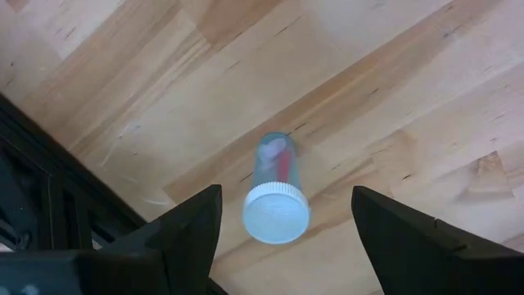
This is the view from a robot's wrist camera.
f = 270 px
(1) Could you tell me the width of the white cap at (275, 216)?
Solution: It's about 2.4 centimeters across.
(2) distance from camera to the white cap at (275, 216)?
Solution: 9.9 centimeters.
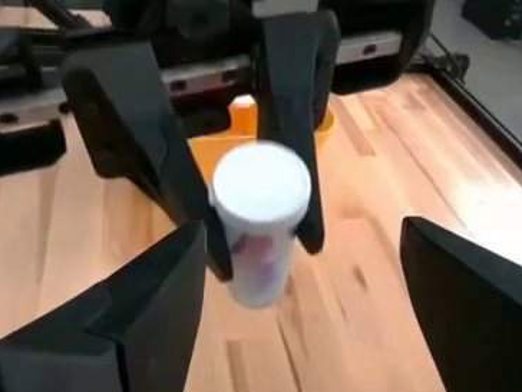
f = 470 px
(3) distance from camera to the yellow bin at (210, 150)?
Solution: 41.1 centimeters.
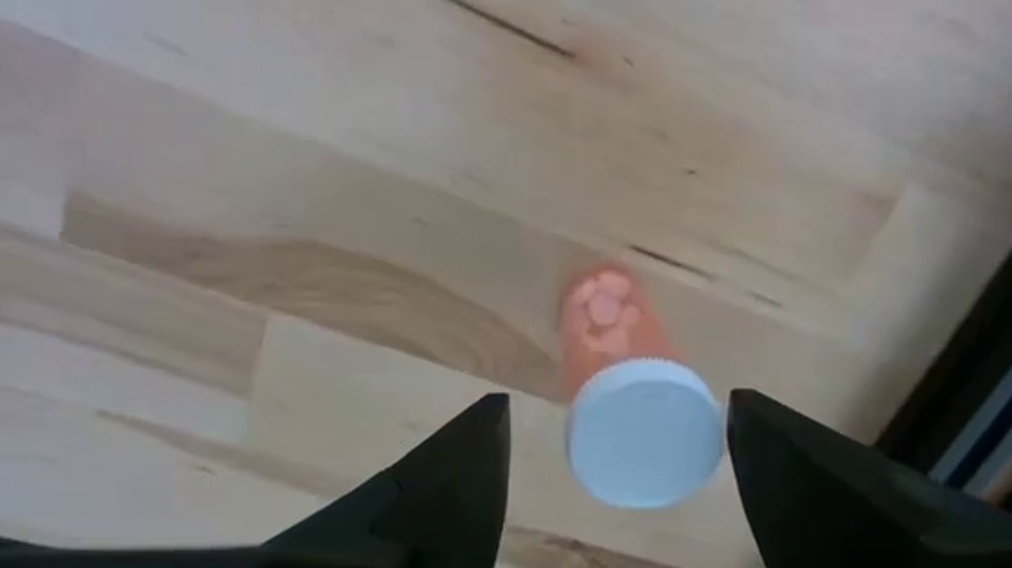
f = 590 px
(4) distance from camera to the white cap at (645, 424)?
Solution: 9.4 centimeters.
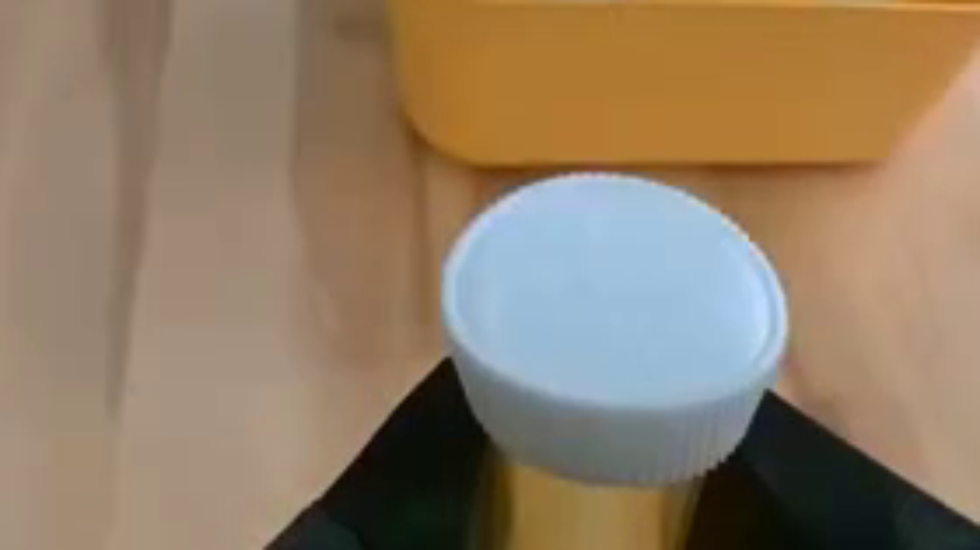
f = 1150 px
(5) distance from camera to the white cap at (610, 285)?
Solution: 8.1 centimeters.
